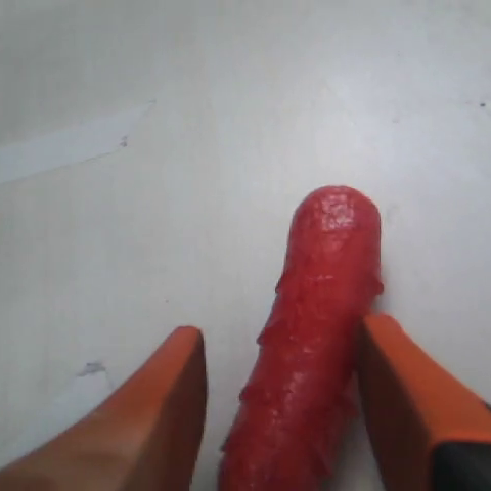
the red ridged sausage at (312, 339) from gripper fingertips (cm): 0.9
